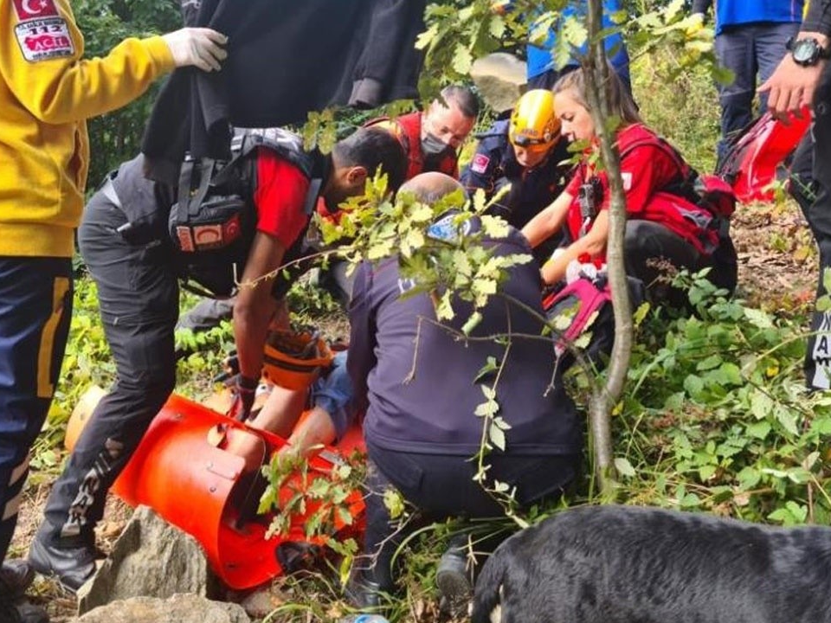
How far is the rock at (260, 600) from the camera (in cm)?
324.8
